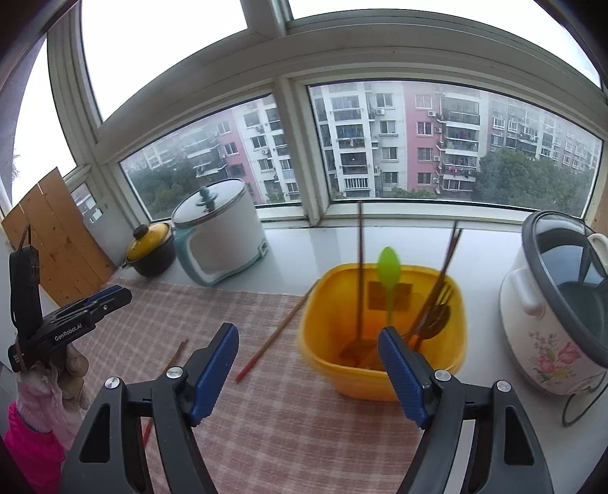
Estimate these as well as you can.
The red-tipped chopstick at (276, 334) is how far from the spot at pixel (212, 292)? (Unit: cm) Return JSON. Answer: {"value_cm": 18.4}
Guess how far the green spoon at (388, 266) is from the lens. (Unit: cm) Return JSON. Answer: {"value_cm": 21.7}
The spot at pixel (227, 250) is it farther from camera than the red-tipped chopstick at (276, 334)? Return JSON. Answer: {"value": true}
